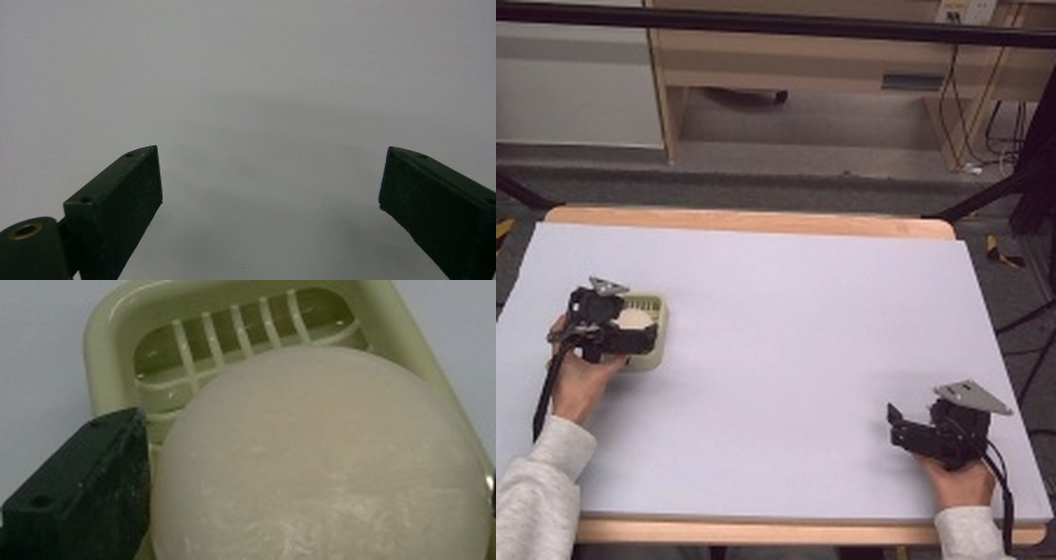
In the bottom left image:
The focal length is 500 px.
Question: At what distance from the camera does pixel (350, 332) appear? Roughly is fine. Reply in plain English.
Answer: Pixel (350, 332) appears at a camera distance of 15 centimetres.

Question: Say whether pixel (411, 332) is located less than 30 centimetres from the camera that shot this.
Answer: yes

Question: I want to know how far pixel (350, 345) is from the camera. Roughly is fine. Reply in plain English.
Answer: In this image, the depth of pixel (350, 345) is roughly 15 centimetres.

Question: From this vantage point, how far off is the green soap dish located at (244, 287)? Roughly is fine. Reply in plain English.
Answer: From the viewpoint of this photo, the green soap dish located at (244, 287) is 14 centimetres away.

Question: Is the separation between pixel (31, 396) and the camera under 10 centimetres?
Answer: no

